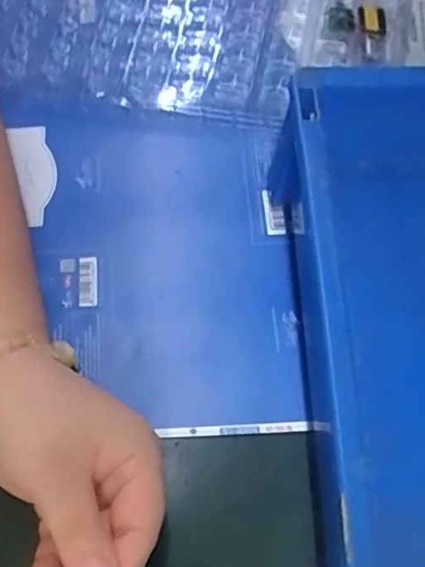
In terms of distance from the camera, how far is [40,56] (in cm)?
41.4

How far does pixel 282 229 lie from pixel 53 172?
150 millimetres

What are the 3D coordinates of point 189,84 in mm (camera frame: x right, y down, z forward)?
(-18, -125, 402)

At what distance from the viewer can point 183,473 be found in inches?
11.31

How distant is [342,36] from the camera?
0.417 metres

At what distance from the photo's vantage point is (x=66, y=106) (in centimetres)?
40.0

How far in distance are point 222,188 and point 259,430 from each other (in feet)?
0.526

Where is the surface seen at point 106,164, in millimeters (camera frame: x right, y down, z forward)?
(-70, -74, 381)

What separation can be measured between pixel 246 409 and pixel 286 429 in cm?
2.3

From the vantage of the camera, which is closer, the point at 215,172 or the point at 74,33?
the point at 215,172

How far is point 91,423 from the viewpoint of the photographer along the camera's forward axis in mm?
223

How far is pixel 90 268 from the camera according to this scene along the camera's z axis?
0.342m

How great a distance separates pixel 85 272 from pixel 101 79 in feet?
0.475

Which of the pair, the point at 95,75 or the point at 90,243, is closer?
the point at 90,243

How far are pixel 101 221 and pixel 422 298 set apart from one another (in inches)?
7.69

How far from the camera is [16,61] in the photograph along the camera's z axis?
414 millimetres

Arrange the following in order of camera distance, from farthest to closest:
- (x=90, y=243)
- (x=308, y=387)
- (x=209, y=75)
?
(x=209, y=75) > (x=90, y=243) > (x=308, y=387)

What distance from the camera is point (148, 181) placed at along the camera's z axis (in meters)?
0.380

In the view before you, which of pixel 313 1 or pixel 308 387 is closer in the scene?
pixel 308 387

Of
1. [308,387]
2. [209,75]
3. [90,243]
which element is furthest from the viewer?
[209,75]

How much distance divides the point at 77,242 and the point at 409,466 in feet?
0.756

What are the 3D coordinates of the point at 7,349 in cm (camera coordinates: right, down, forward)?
(-9.2, 2.9, 24.1)

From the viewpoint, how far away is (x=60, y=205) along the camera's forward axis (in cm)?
36.7
